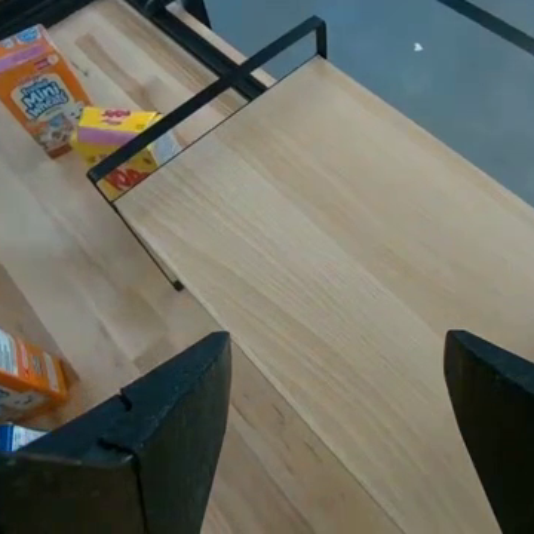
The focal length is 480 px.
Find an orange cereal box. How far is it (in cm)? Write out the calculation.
Location: (30, 79)
Opposite edges: (11, 109), (70, 69)
Size in pixels = √((70 − 11)² + (109 − 69)²) = 71 px
Physical size ≈ 7.0 cm
Distance from the camera = focal length × physical size ÷ size in pixels = 480 × 7.0 ÷ 71 = 47.3 cm
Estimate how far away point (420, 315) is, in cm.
28.3
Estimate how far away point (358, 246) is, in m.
0.306
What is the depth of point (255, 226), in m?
0.319
